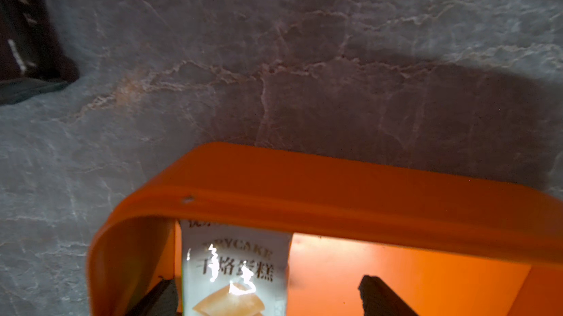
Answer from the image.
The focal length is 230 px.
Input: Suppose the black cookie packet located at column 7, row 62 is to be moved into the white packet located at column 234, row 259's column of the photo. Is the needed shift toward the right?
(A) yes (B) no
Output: (A)
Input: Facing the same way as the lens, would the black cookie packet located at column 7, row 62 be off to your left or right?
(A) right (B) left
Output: (B)
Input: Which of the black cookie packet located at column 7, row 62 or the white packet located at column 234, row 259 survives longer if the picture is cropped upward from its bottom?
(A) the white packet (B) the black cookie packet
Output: (B)
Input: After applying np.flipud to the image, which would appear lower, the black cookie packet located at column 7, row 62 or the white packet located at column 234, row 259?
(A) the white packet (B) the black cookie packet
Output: (B)
